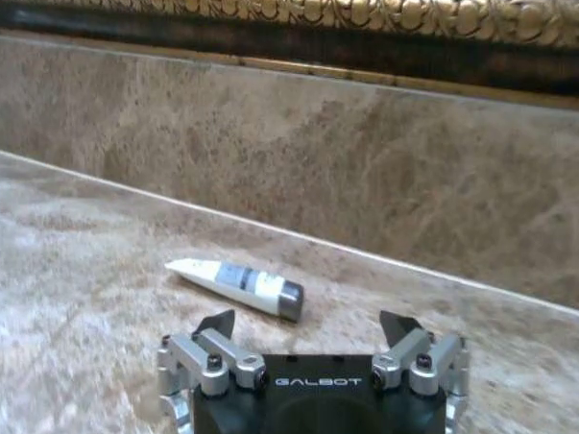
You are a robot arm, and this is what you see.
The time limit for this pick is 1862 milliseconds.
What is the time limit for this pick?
The time limit for this pick is 1862 milliseconds.
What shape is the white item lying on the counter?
It is long and narrow, tapering to a flattened end opposite its cap.
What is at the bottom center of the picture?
A robot gripper
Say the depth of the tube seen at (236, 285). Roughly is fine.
243 millimetres, roughly.
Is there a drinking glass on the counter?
No, there isn't
